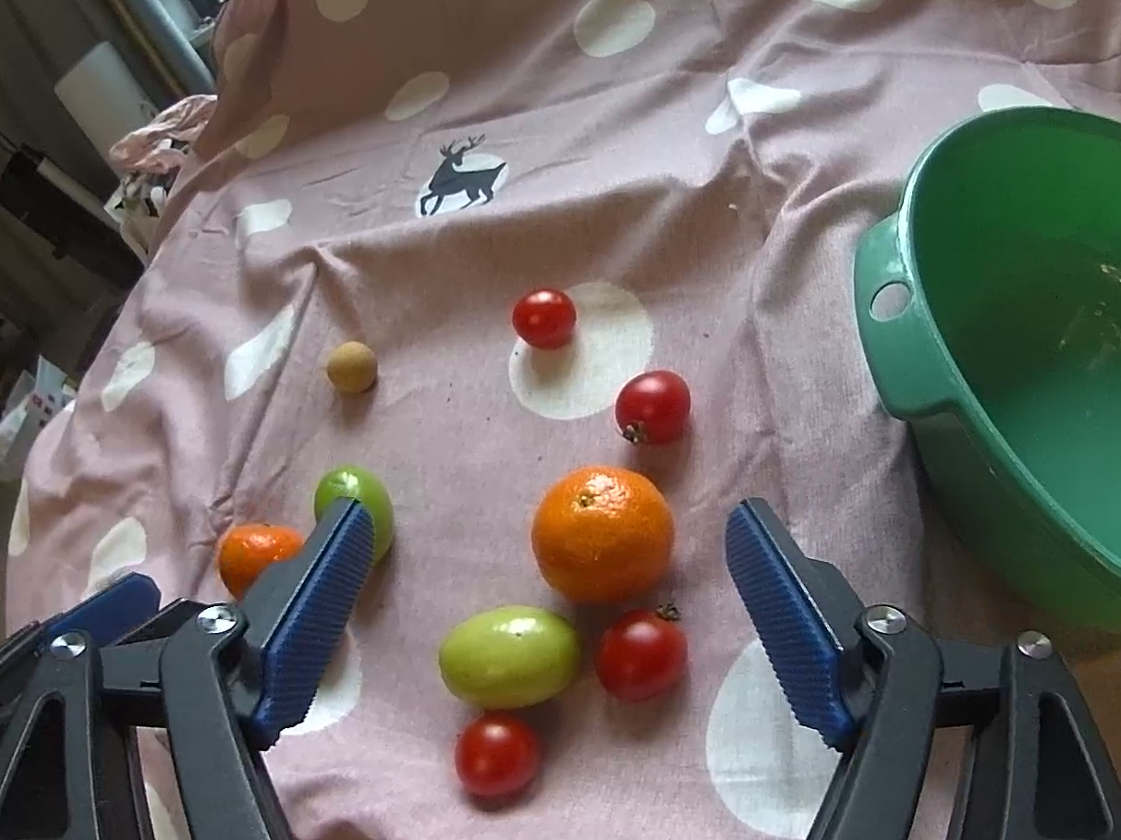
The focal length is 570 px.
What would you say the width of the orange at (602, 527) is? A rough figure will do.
~2 inches
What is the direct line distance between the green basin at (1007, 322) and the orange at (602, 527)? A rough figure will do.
~8 inches
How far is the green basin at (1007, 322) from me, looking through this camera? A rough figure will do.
~7 inches
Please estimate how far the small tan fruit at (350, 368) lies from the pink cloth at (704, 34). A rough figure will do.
~14 inches
